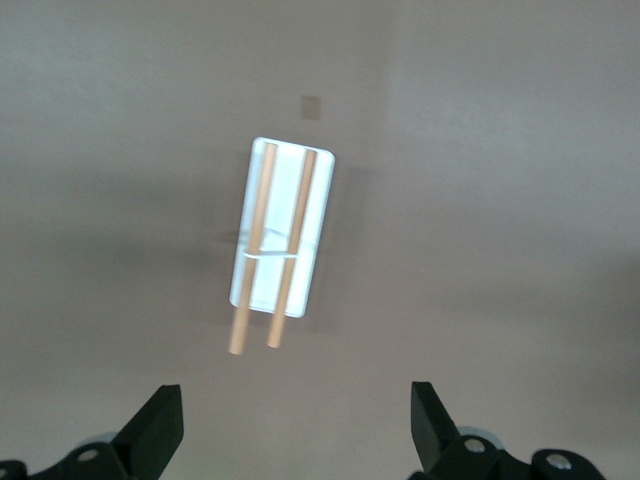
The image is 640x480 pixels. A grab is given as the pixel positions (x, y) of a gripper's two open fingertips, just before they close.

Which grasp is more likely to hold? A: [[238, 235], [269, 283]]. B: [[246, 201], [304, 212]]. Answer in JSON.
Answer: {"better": "A", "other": "off_balance"}

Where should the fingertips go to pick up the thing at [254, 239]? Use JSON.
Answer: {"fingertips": [[241, 225], [310, 243]]}

